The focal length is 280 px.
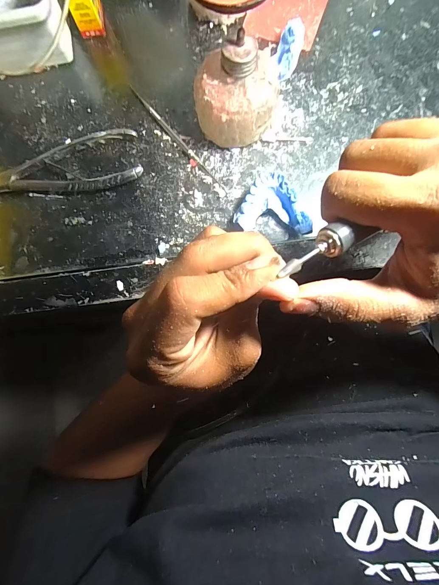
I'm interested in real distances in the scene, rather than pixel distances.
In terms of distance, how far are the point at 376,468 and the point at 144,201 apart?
290mm

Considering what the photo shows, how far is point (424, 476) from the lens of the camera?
0.187 metres

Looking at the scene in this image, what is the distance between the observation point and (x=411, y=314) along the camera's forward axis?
0.140 metres

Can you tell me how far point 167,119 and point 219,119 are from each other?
2.88 inches

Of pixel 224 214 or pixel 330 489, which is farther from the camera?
pixel 224 214

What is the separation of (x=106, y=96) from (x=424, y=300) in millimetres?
344

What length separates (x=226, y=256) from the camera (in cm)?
13.2

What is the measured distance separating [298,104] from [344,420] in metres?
0.302

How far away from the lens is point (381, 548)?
0.533 feet

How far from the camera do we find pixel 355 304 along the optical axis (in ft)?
0.440

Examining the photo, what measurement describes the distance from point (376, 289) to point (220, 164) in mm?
204

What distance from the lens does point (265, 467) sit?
0.662 feet

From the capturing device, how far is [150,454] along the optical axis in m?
0.285

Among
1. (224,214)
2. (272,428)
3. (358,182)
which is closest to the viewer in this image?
(358,182)

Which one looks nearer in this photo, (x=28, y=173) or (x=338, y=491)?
(x=338, y=491)

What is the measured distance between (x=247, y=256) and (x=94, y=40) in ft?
1.094

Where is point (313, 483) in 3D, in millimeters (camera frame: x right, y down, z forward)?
(61, 124, 181)

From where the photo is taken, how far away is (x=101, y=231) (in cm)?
27.7

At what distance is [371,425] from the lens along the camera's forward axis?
0.226 metres

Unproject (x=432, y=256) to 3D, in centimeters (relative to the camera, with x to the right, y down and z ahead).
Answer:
(9.8, -1.7, 12.8)

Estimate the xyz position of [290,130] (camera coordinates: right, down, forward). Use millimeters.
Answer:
(72, -163, 281)

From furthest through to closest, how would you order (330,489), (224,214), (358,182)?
(224,214) > (330,489) > (358,182)
